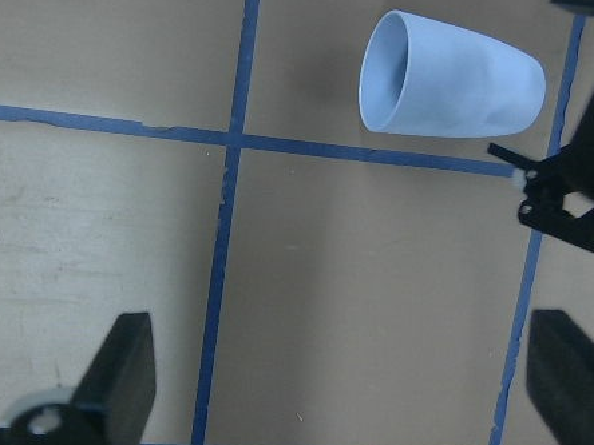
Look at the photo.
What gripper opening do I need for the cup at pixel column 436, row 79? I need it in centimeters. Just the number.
6.9

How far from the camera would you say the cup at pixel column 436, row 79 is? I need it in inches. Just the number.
14.8

